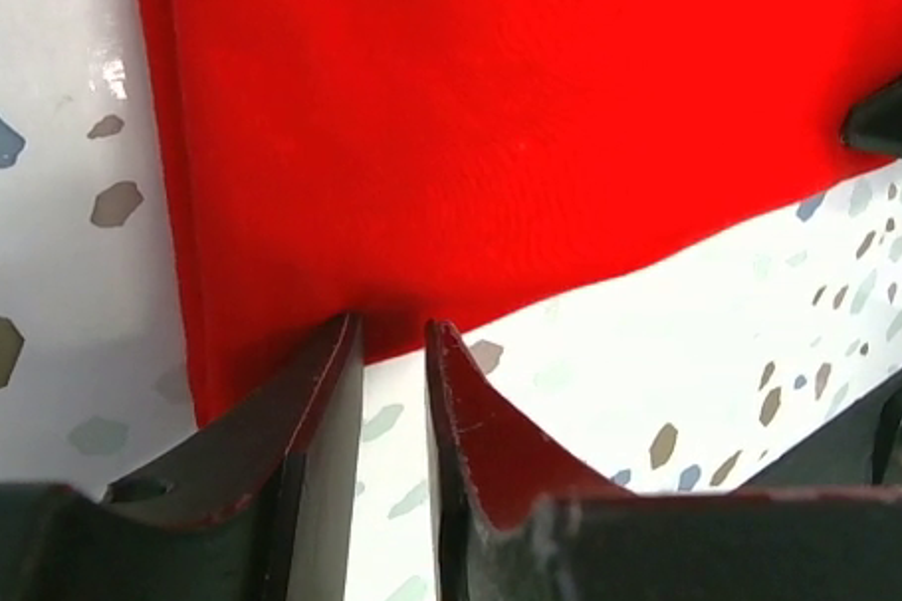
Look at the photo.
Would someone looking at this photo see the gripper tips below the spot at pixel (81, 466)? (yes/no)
no
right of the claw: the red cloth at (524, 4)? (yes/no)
yes
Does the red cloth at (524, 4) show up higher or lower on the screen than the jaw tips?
higher
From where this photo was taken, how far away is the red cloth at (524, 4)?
14.9 centimeters
